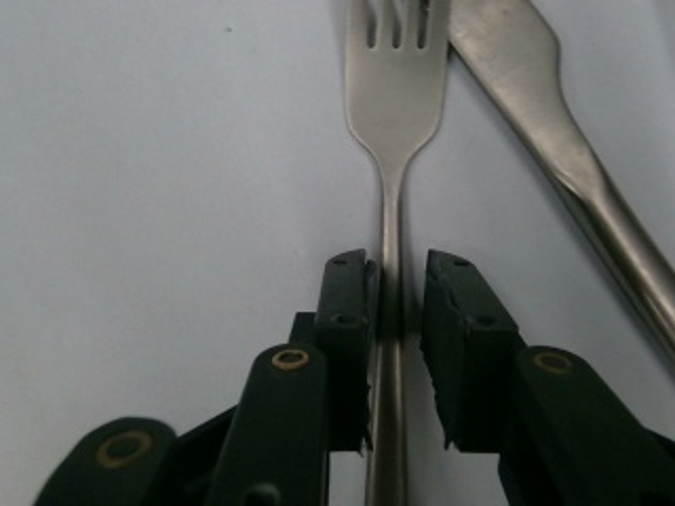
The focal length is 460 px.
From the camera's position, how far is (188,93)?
0.363ft

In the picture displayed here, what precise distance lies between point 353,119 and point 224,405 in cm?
7.6

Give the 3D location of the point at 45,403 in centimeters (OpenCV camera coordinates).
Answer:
(-7.2, 3.7, 11.5)

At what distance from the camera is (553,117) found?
10.6 cm

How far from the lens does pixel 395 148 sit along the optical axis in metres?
0.108

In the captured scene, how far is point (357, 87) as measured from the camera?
108 millimetres

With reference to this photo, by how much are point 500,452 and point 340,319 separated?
0.033m

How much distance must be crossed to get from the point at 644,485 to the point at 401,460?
0.073 metres

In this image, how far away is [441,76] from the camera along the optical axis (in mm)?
106

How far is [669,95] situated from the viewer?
0.107 metres

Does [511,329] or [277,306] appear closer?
[511,329]

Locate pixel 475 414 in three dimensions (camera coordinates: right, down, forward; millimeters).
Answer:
(22, 25, 71)

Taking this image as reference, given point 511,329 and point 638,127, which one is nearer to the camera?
point 511,329

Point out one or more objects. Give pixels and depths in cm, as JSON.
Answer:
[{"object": "fork", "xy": [389, 127], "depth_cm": 10.8}]

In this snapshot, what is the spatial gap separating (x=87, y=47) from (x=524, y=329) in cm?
12.6

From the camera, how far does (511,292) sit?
0.361 feet

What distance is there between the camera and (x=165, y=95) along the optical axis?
0.363ft

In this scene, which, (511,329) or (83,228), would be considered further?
(83,228)
